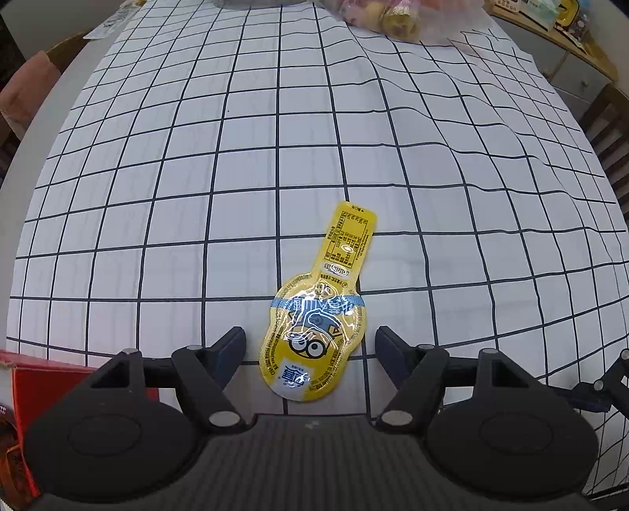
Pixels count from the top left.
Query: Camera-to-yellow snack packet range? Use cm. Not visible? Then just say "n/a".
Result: Close to 15.4 cm.
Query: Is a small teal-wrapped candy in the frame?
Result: Nope.
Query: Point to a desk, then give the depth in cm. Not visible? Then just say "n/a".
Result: [243, 189], 19.4 cm
